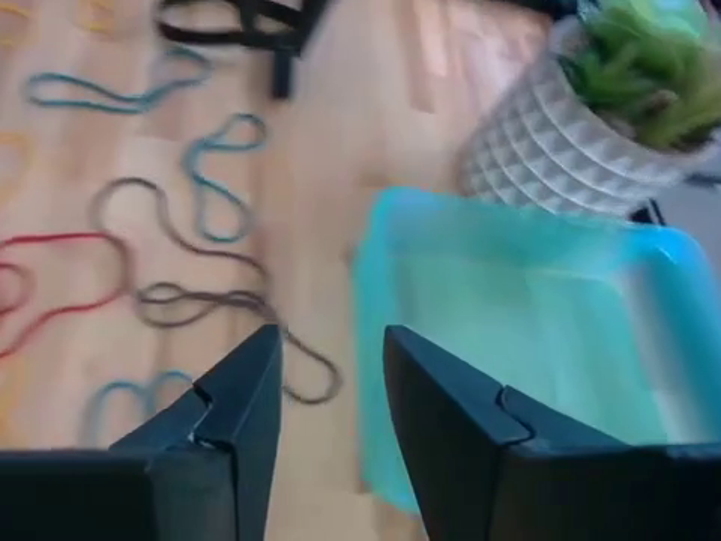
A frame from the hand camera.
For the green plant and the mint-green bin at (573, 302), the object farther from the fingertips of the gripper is the mint-green bin.
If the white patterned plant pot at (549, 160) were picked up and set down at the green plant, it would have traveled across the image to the right.
